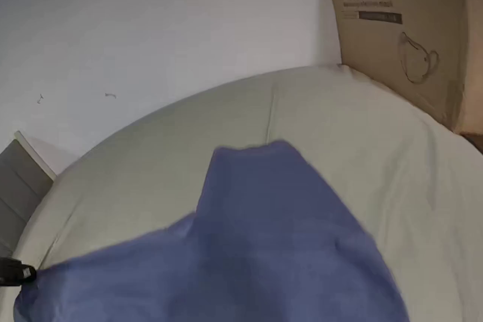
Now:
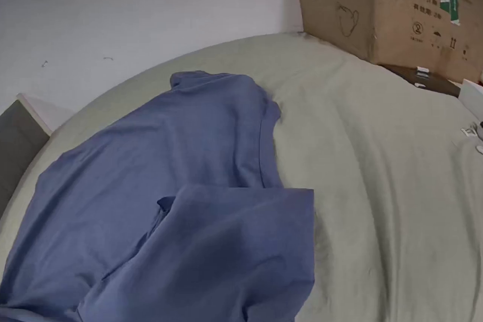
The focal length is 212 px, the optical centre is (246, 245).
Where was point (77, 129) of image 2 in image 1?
[72, 197]
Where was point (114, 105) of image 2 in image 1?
[111, 173]
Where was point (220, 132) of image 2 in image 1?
out of view
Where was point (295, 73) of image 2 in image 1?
[382, 173]
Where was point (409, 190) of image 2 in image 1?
out of view
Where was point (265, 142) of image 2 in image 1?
out of view
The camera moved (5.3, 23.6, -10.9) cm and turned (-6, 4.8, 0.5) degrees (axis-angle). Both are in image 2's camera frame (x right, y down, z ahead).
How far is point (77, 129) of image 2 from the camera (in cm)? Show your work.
Same point in image 1: (72, 197)
Lens distortion: too large to triangulate
Estimated depth ≈ 53.2 cm
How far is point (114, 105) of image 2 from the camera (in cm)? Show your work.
Same point in image 1: (111, 173)
Lens distortion: too large to triangulate
Estimated depth ≈ 51.0 cm
